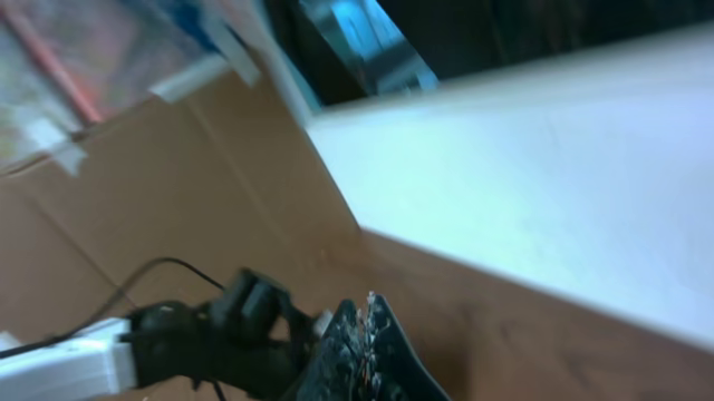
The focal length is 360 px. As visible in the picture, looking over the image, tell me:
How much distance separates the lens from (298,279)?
1.059 m

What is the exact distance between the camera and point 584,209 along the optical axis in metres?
0.472

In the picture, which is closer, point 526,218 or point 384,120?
point 526,218

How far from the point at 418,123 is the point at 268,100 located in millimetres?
493

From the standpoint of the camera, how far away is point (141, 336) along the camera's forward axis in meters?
0.335

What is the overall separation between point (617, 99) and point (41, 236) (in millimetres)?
1025

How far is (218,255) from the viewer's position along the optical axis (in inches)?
37.09

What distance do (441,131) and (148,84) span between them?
0.748 metres

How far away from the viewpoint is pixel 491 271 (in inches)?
28.53

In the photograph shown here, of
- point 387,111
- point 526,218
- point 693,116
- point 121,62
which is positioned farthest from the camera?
point 121,62

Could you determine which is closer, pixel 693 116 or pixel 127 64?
pixel 693 116

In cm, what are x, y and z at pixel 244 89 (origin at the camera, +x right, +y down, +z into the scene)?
(-28.1, -28.2, 93.1)

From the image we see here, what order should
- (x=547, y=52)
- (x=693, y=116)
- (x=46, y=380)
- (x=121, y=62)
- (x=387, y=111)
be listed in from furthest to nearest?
(x=121, y=62) → (x=387, y=111) → (x=547, y=52) → (x=693, y=116) → (x=46, y=380)

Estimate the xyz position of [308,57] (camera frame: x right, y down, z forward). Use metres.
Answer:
(-0.107, -0.336, 0.856)

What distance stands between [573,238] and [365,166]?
19.20 inches

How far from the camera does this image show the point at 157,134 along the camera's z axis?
0.843m

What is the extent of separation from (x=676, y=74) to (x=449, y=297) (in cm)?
52.0

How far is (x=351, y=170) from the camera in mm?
960

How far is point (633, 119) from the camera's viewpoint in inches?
14.48

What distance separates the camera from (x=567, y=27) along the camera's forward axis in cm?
43.3

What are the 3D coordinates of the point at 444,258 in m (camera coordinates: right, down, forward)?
(0.209, 0.138, 0.833)

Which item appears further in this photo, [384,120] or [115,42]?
[115,42]

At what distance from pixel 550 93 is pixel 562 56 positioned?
2.97 inches
